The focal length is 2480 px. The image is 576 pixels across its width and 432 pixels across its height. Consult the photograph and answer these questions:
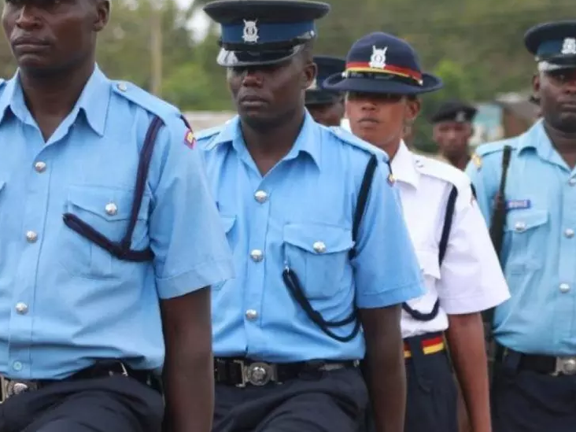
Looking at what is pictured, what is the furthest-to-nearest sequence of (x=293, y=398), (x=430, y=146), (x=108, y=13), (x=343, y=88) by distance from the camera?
1. (x=430, y=146)
2. (x=343, y=88)
3. (x=293, y=398)
4. (x=108, y=13)

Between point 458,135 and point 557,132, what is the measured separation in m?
11.4

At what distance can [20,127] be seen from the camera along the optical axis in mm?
7178

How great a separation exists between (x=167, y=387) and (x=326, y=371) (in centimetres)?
170

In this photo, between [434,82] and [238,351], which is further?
[434,82]

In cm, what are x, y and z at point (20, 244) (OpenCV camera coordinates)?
(-75, 8, 696)

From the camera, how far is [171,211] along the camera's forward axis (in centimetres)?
716

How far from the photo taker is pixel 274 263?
355 inches

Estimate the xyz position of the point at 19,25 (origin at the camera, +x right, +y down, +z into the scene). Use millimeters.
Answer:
(-755, -535, 6969)

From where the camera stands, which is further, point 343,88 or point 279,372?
point 343,88

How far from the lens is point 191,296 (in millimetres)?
7260

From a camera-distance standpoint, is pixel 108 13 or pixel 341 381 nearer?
pixel 108 13

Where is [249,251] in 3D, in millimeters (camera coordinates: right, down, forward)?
(-142, 129, 9071)

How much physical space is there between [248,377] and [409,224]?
2.41 meters

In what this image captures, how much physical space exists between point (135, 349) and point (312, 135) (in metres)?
2.50

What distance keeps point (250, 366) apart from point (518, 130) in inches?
2320

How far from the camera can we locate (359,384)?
9.04 m

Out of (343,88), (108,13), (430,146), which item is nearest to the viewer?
(108,13)

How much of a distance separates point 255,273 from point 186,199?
1.85 meters

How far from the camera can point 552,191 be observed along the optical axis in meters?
12.3

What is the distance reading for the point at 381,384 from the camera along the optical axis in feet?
30.6

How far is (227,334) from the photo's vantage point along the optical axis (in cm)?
898

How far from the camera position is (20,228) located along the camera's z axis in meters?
6.96
